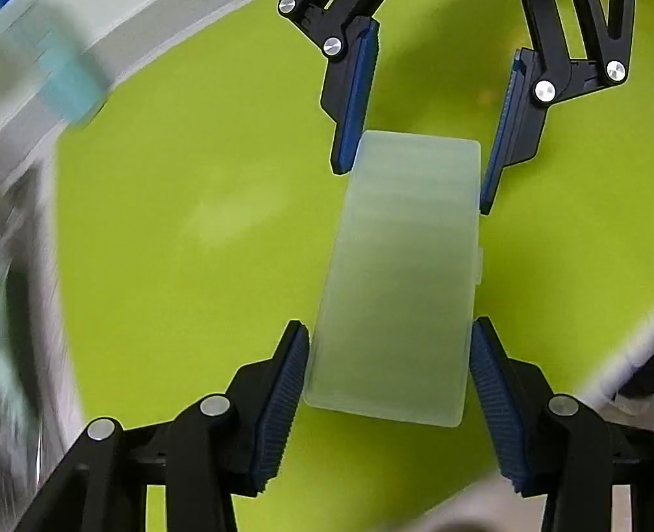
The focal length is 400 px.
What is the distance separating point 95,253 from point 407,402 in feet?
0.938

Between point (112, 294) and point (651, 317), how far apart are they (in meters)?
0.349

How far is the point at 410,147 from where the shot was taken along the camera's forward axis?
0.142 metres

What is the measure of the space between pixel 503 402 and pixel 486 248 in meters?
0.141

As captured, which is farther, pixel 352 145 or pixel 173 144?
pixel 173 144

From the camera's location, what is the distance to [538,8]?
0.308 ft

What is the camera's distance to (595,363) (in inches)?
6.46

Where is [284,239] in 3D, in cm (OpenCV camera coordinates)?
(-2.6, -1.6, 24.4)

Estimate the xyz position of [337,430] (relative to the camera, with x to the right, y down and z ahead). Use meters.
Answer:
(0.003, 0.083, 0.190)

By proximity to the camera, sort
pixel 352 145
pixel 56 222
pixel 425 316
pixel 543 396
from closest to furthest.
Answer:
pixel 543 396 < pixel 425 316 < pixel 352 145 < pixel 56 222

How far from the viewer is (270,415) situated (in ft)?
0.267

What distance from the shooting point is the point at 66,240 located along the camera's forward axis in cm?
31.2

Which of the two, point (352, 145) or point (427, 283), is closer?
point (427, 283)

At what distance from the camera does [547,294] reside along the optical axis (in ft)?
0.611

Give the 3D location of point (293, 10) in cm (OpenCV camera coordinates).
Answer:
(-1.5, -9.3, 12.7)

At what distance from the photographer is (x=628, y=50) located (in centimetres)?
8.8

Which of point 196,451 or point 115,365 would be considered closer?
point 196,451

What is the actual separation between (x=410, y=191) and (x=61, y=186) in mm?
387

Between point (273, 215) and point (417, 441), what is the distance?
0.160 meters

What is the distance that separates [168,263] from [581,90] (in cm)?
25.8

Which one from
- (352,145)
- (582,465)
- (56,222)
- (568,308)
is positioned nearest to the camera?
(582,465)

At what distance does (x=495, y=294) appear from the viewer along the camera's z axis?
0.195 metres

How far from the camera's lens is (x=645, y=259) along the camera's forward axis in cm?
17.4
